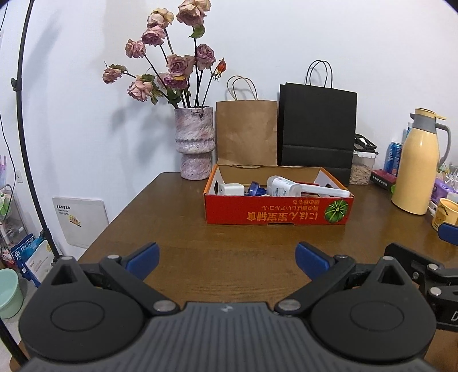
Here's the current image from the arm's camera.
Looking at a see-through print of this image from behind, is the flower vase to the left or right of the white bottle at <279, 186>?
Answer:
Right.
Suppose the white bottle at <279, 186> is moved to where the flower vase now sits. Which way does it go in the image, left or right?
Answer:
Left.
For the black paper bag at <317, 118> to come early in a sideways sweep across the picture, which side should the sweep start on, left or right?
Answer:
Right.
